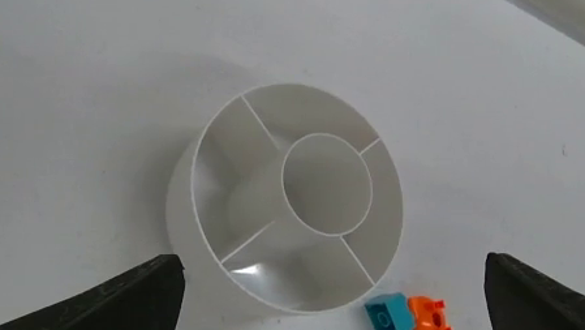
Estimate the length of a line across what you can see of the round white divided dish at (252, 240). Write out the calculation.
True span: about 16.9 cm
Edges: (284, 85), (284, 311)
Span in pixels = 311 - 85 = 226 px
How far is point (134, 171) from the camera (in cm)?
35.7
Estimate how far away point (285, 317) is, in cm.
39.5
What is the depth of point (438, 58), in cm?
55.1
